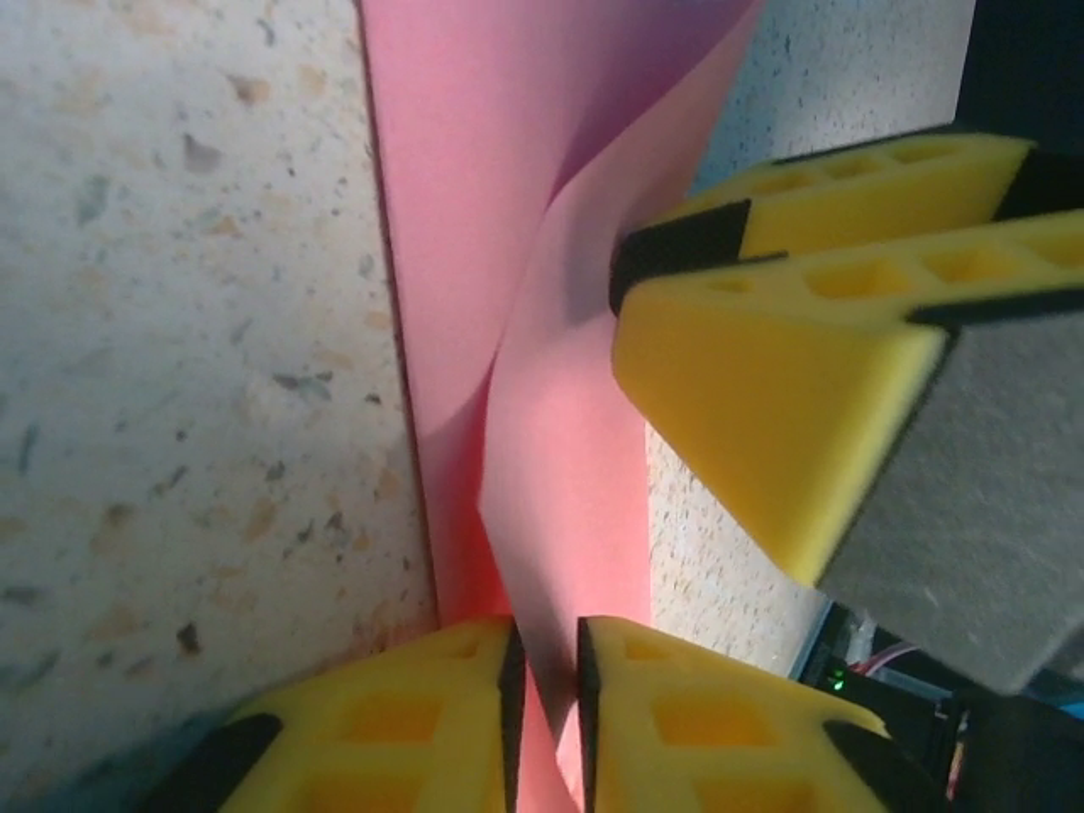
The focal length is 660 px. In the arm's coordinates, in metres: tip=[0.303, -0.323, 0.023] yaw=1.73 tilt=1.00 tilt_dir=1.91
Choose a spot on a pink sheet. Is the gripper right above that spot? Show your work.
Pink sheet: at (544, 126)
Spot straight below the gripper: (536, 641)
Offset right in the image ≈ 0.014 m
Offset up in the image ≈ 0.070 m
Image right, in the arm's axes = (cos(yaw), sin(yaw)) = (cos(1.73), sin(1.73)) = (-0.159, 0.987)
Image up, in the arm's axes = (-sin(yaw), cos(yaw)) = (-0.987, -0.159)
Move = offset right × image right + offset up × image up = 0.014 × (-0.159, 0.987) + 0.070 × (-0.987, -0.159) = (-0.071, 0.003) m
Goal = tip + move = (0.303, -0.323) + (-0.071, 0.003) = (0.232, -0.320) m
Distance to move = √((-0.071)² + 0.003²) = 0.071 m
Lined up (within 0.02 m)? 0.071 ≥ 0.02, so no
